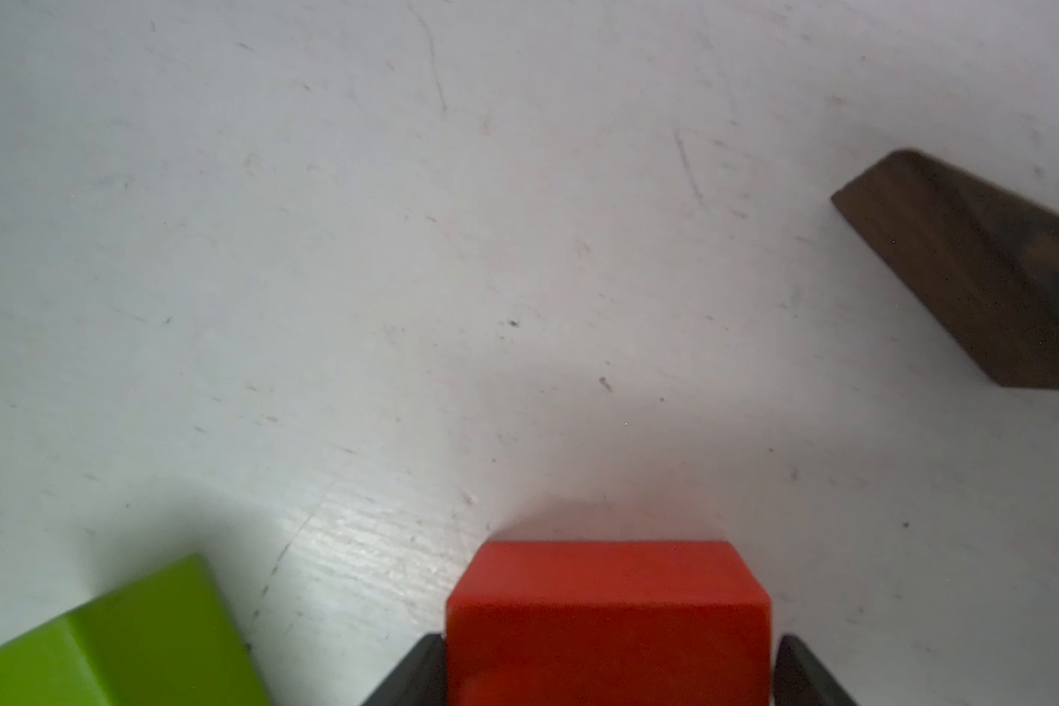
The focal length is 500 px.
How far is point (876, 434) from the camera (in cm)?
12.1
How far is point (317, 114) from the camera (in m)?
0.114
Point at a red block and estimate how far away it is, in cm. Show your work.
Location: (609, 643)
Edge pixels: (447, 651), (770, 651)
Size in the image = 770 − 447 = 323 px
Real size ≈ 5.6 cm
Distance = focal length × real size / size in the image = 500 × 5.6 / 323 = 8.7 cm
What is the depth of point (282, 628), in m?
0.120
